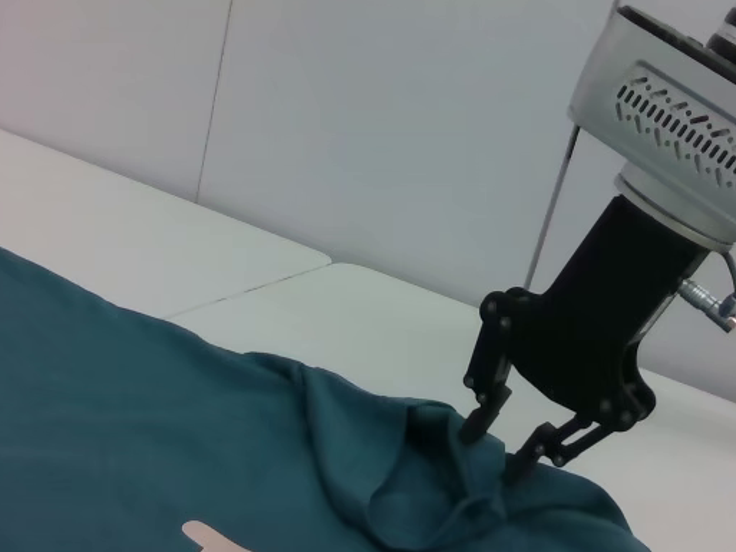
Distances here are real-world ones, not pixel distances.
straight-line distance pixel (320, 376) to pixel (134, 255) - 0.28 meters
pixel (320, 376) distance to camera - 0.56 meters
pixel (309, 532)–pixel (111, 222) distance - 0.49 meters
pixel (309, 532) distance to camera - 0.43 meters
